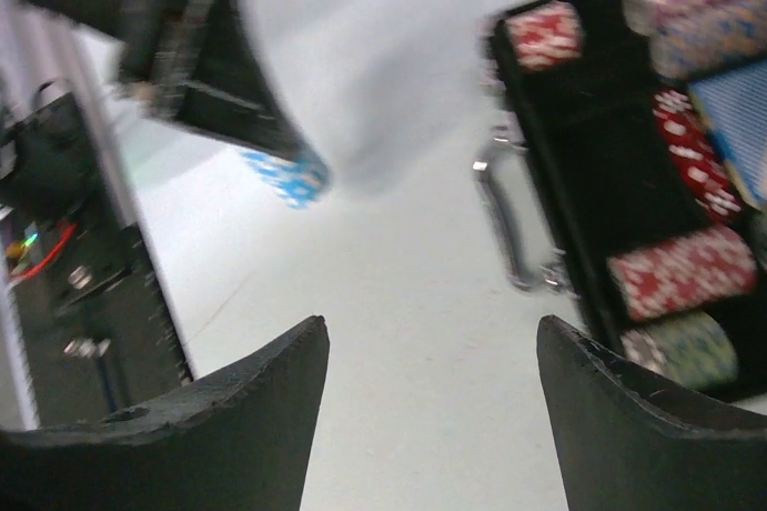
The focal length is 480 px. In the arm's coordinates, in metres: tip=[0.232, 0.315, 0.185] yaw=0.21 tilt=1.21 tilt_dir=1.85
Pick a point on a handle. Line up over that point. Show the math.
Handle: pixel (547, 277)
Spot straight below the gripper: (480, 376)
Gap right in the image ≈ 0.046 m
Gap up in the image ≈ 0.057 m
Image right, in the arm's axes = (cos(yaw), sin(yaw)) = (cos(0.21), sin(0.21)) = (0.978, 0.208)
Image up, in the arm's axes = (-sin(yaw), cos(yaw)) = (-0.208, 0.978)
Move = gap right × image right + gap up × image up = 0.046 × (0.978, 0.208) + 0.057 × (-0.208, 0.978) = (0.033, 0.065) m
New position = tip + move = (0.232, 0.315) + (0.033, 0.065) = (0.265, 0.380) m
Distance to move = √(0.033² + 0.065²) = 0.073 m
Lined up before moving (within 0.02 m)? 0.073 ≥ 0.02, so no
